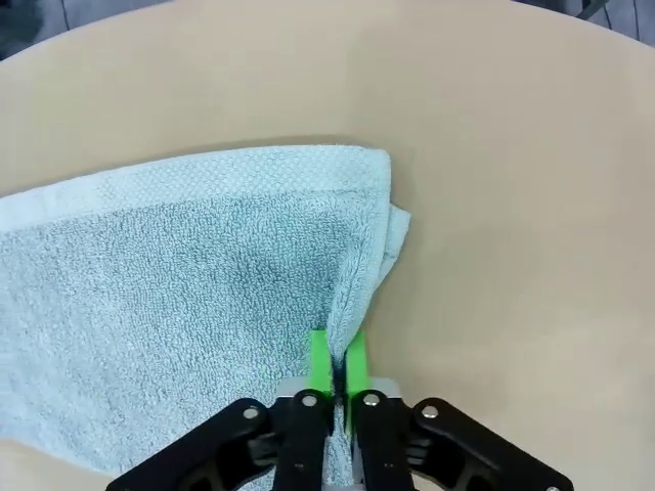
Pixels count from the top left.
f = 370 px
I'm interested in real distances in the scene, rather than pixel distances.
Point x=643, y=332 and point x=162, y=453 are 22.7 centimetres apart.
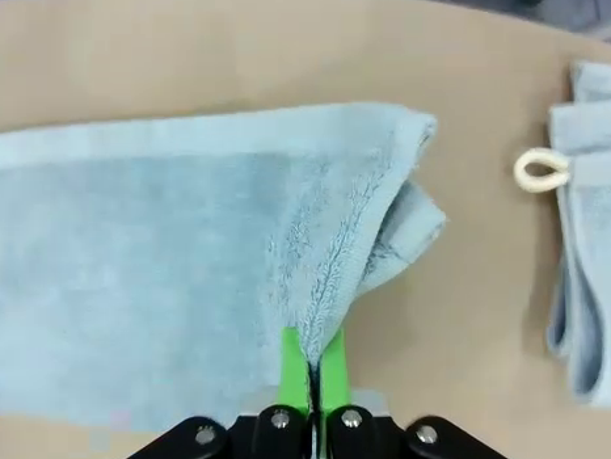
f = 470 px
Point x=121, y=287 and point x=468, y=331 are 19.6 centimetres apart.
